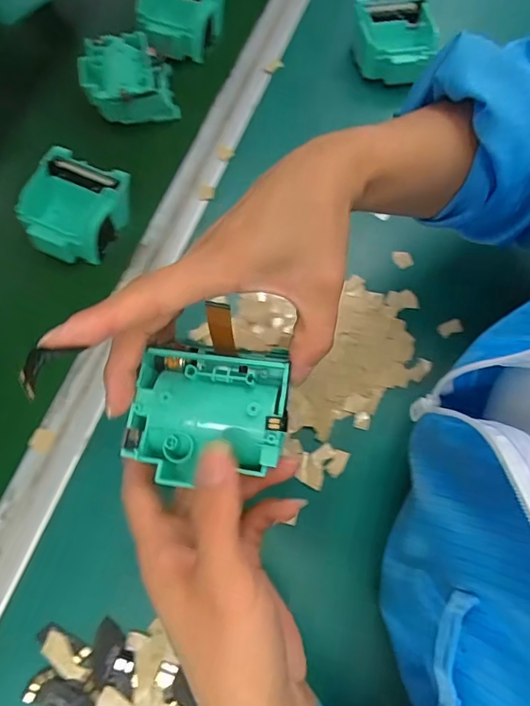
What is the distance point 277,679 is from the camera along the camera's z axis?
7.53 inches

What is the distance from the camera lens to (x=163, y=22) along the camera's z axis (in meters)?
0.467

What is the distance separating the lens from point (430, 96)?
0.927 ft

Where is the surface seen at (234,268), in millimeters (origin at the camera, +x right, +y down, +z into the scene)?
(-13, -36, 199)

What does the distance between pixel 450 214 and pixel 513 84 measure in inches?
2.89

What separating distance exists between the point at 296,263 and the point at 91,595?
26.8 cm

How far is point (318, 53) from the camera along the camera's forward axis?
472 millimetres

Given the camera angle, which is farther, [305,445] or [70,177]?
[70,177]

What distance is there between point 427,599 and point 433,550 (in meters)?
0.024

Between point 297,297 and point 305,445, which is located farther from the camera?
point 305,445

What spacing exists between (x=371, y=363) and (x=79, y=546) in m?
0.257

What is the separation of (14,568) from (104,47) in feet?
1.486

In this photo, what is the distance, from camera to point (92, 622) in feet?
1.033

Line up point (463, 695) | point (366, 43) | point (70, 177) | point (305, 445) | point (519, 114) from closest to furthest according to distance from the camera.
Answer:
1. point (463, 695)
2. point (519, 114)
3. point (305, 445)
4. point (70, 177)
5. point (366, 43)

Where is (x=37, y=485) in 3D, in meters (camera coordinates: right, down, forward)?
(-0.167, 0.097, 0.346)

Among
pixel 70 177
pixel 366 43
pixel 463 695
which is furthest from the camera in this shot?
pixel 366 43

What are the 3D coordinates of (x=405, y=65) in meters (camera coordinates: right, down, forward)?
(0.138, -0.283, 0.464)

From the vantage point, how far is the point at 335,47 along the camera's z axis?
18.61 inches

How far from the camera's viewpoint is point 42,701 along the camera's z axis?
0.298 m

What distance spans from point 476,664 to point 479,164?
0.244 metres

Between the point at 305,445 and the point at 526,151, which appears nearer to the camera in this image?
the point at 526,151

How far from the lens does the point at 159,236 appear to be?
413 millimetres

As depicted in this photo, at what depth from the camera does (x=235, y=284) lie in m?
0.202
